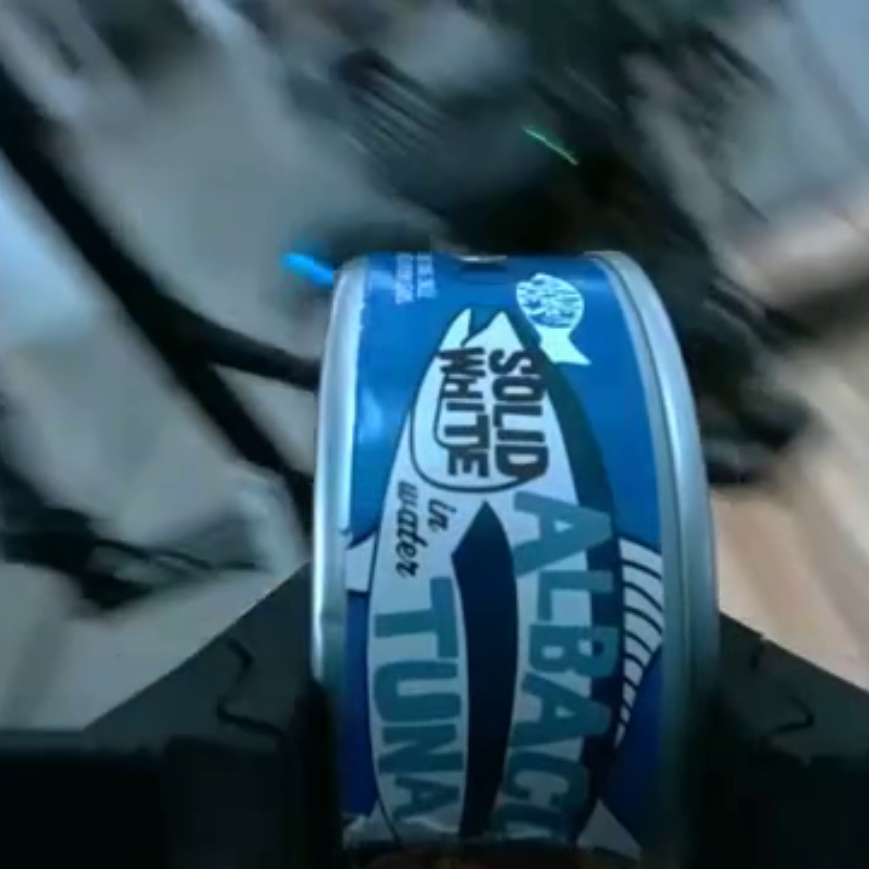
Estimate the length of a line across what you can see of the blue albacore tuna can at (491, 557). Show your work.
Physical size ≈ 3.7 cm
Edges: (315, 557), (710, 557)
Size in the image = 710 − 315 = 395 px
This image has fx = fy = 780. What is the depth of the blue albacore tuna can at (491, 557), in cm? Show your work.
Depth = focal length × physical size / size in the image = 780 × 3.7 / 395 = 7.3 cm
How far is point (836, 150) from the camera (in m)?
2.29
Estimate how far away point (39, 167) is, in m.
0.53
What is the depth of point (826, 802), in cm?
5.1
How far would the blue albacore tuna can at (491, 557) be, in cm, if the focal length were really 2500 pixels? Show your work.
Depth = focal length × physical size / size in the image = 2500 × 3.7 / 395 = 23.4 cm
